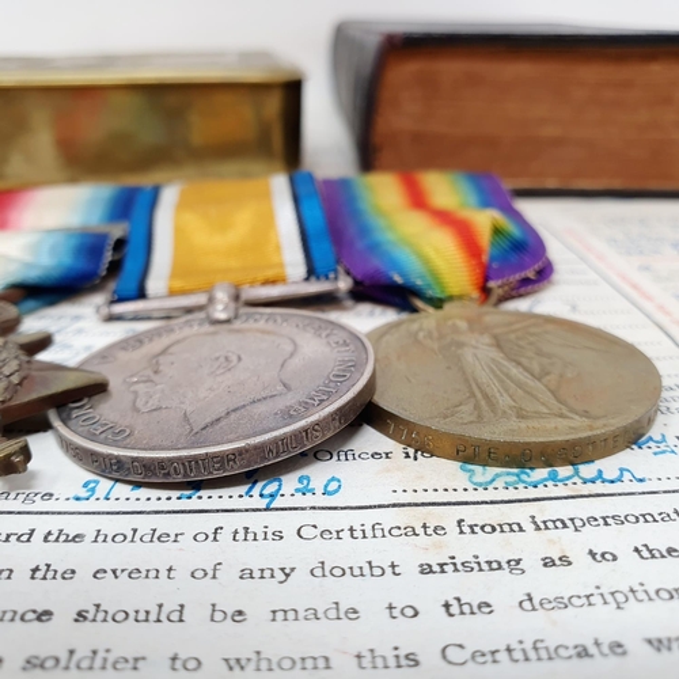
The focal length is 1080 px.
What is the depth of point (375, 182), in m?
0.167
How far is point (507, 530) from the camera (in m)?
0.101
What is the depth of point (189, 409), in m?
0.109
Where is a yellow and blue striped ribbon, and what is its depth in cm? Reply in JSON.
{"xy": [226, 235], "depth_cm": 14.9}
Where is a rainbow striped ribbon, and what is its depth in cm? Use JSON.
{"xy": [433, 234], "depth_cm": 14.3}
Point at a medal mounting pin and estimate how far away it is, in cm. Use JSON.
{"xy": [223, 299], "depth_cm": 13.2}
